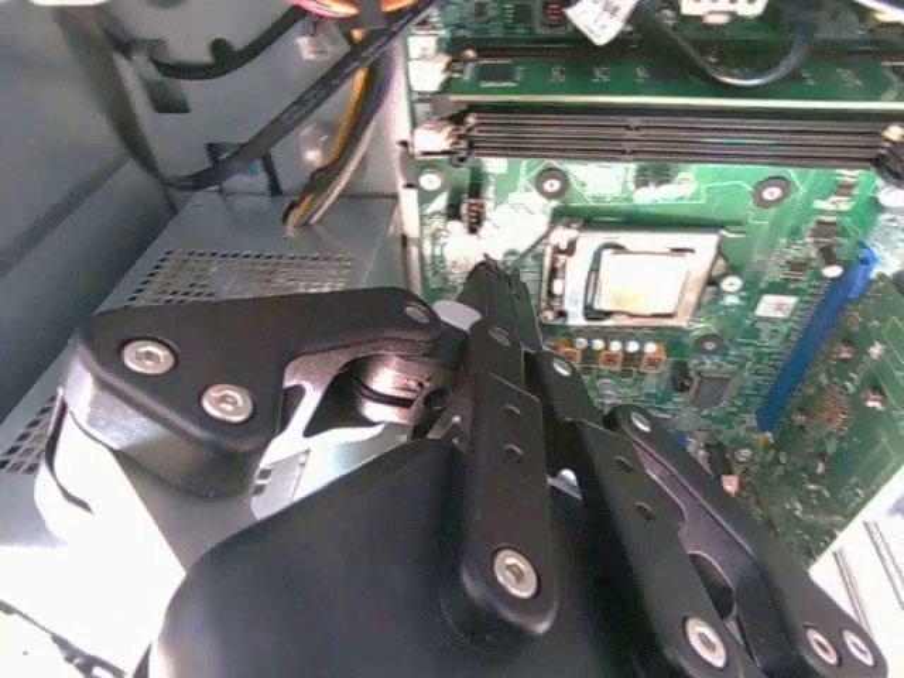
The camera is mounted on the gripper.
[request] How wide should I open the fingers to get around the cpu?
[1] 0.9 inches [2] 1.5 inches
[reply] 2
